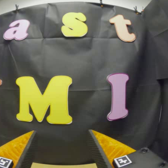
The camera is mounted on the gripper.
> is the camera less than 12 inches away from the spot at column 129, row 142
No.
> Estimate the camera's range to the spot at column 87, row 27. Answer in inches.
31.3 inches from the camera.
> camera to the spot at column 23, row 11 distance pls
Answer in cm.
Maybe 77.1 centimetres.
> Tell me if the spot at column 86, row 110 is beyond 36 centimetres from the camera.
Yes.
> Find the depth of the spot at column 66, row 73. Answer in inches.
It's 28.7 inches away.
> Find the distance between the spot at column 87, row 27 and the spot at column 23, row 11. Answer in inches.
Somewhere around 21.9 inches.
